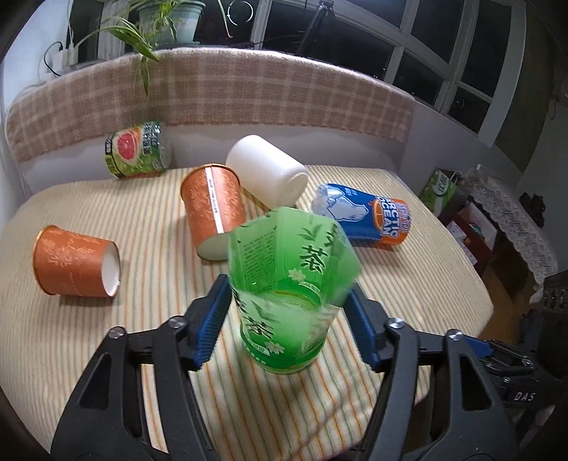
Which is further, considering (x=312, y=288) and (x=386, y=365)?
(x=312, y=288)

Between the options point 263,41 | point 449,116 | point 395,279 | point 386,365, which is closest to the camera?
point 386,365

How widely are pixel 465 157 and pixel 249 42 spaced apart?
1.14 metres

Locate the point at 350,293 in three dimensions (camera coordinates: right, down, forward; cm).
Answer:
(3.2, 3.4, 10.1)

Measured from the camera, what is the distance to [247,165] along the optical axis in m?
0.27

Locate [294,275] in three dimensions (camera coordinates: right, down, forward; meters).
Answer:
(0.006, 0.032, 0.133)

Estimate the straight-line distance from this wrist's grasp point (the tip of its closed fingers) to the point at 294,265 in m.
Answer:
0.01

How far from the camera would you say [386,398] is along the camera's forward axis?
0.138 ft

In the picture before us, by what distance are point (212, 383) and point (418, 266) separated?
0.980ft

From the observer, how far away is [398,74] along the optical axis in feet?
3.53

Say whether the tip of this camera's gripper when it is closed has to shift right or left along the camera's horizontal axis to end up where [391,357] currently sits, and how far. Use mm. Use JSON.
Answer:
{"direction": "right", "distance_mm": 39}

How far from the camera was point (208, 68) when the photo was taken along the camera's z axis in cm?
25.9

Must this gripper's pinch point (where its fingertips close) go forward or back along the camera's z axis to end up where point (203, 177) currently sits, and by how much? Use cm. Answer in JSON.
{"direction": "forward", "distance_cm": 8.1}

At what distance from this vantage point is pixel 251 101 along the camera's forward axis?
32.6cm

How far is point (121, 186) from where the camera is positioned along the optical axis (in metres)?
0.27

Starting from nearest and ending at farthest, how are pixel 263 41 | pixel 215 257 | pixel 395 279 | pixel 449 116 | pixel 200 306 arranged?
pixel 200 306 < pixel 215 257 < pixel 395 279 < pixel 263 41 < pixel 449 116

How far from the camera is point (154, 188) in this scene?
0.911ft

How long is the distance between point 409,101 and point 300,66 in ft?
0.98

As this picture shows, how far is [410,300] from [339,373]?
0.13 m

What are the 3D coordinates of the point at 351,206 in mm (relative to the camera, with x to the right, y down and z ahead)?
(76, -20, 239)

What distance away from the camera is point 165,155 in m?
0.30

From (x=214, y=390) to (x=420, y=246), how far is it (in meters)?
0.34

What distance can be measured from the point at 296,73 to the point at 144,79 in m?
0.25

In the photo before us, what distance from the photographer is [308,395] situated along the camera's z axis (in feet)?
0.46

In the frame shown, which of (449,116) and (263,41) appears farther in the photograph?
(449,116)

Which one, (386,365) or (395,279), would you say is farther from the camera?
(395,279)

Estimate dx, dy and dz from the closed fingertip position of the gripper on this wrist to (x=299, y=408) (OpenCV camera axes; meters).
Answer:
(0.013, 0.116, 0.001)
